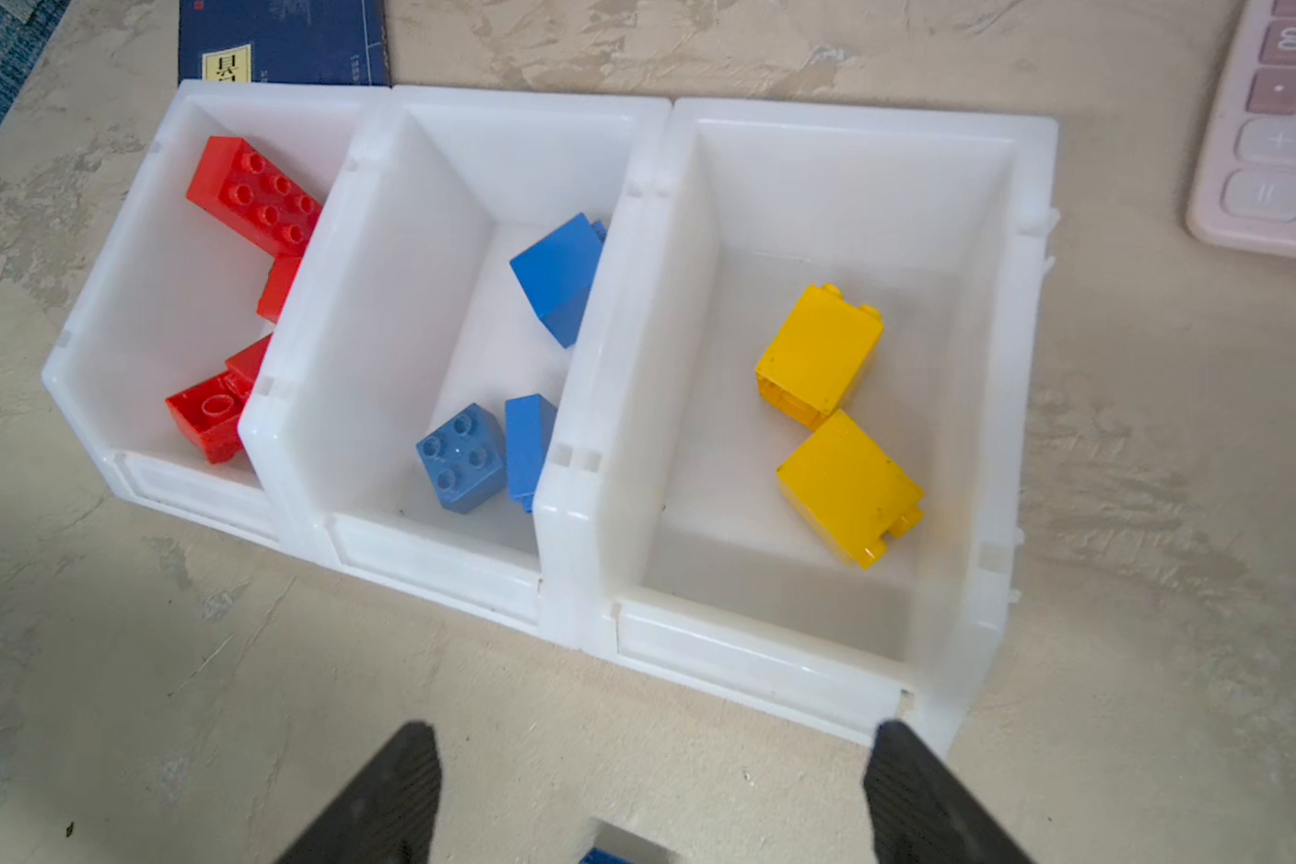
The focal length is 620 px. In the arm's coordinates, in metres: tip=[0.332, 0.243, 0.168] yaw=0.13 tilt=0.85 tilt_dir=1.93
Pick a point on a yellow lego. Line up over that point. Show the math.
Yellow lego: at (844, 483)
Spot straight below the gripper: (737, 706)
Error right in the image ≈ 0.040 m
Error up in the image ≈ 0.066 m
Image right, in the arm's axes = (cos(yaw), sin(yaw)) = (cos(0.13), sin(0.13)) = (0.992, 0.130)
Image up, in the arm's axes = (-sin(yaw), cos(yaw)) = (-0.130, 0.992)
Move = error right × image right + error up × image up = 0.040 × (0.992, 0.130) + 0.066 × (-0.130, 0.992) = (0.031, 0.071) m
Goal = tip + move = (0.332, 0.243) + (0.031, 0.071) = (0.363, 0.314) m
Distance to move = √(0.031² + 0.071²) = 0.077 m
Lined up before the move (within 0.02 m)? 0.077 ≥ 0.02, so no
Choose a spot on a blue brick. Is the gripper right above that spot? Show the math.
Blue brick: at (463, 449)
Spot straight below the gripper: (737, 706)
Error right in the image ≈ -0.112 m
Error up in the image ≈ 0.092 m
Image right, in the arm's axes = (cos(yaw), sin(yaw)) = (cos(0.13), sin(0.13)) = (0.992, 0.130)
Image up, in the arm's axes = (-sin(yaw), cos(yaw)) = (-0.130, 0.992)
Move = error right × image right + error up × image up = -0.112 × (0.992, 0.130) + 0.092 × (-0.130, 0.992) = (-0.123, 0.077) m
Goal = tip + move = (0.332, 0.243) + (-0.123, 0.077) = (0.209, 0.320) m
Distance to move = √((-0.123)² + 0.077²) = 0.145 m
Lined up (within 0.02 m)? 0.145 ≥ 0.02, so no
